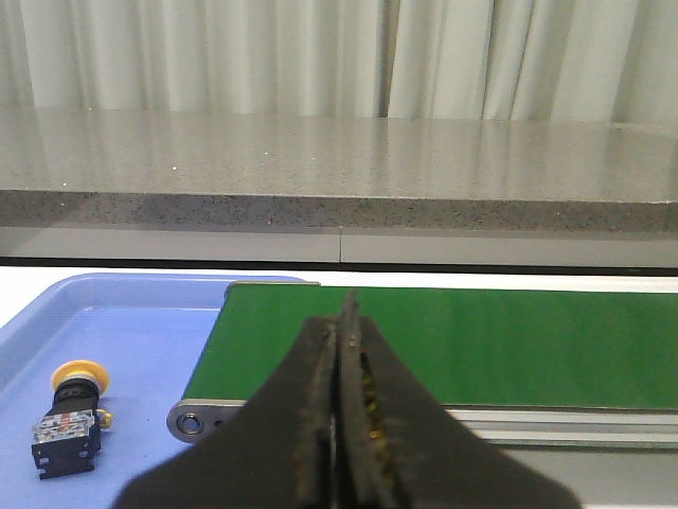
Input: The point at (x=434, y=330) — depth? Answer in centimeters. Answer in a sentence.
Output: The point at (x=434, y=330) sits 39 cm from the camera.
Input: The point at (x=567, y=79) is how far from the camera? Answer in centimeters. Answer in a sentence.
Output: The depth of the point at (x=567, y=79) is 102 cm.
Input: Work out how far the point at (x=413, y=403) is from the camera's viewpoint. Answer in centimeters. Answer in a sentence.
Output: The range from the camera to the point at (x=413, y=403) is 8 cm.
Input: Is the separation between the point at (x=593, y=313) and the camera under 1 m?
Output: Yes
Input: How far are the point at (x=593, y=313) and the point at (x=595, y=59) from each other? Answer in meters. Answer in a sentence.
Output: The distance separating the point at (x=593, y=313) and the point at (x=595, y=59) is roughly 0.77 m.
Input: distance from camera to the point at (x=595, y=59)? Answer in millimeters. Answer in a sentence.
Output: From where the picture was taken, the point at (x=595, y=59) is about 1009 mm away.
